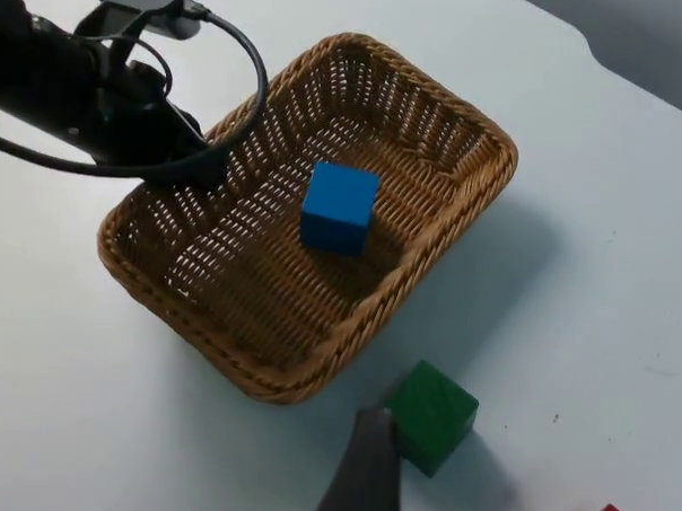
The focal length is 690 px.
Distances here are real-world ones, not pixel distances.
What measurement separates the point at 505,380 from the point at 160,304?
0.847 feet

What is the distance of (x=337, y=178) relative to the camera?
21.36 inches

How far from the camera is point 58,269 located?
58.2 centimetres

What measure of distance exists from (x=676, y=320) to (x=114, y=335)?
440 millimetres

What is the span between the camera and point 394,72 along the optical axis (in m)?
0.603

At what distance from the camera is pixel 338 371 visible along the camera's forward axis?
447mm

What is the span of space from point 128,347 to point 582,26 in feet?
1.942

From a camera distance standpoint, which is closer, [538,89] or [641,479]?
[641,479]

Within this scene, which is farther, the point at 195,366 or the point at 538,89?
the point at 538,89

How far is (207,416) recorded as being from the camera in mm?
506

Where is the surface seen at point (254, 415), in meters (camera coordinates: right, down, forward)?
(-0.064, 0.118, 0.505)

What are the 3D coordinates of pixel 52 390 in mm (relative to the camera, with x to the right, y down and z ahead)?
(-217, 102, 522)

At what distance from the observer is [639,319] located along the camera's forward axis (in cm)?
53.9

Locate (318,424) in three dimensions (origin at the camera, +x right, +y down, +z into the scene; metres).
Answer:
(-0.016, 0.124, 0.500)

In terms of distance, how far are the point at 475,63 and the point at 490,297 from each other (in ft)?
0.894

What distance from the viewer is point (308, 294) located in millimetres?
550

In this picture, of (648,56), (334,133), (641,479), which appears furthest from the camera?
(648,56)

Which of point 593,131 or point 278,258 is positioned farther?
point 593,131

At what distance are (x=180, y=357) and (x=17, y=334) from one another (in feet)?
0.436

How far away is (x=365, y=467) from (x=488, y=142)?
1.629 feet

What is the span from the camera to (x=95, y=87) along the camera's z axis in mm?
404

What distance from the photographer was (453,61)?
706 mm

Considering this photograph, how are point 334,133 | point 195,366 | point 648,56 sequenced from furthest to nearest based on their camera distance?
point 648,56, point 334,133, point 195,366
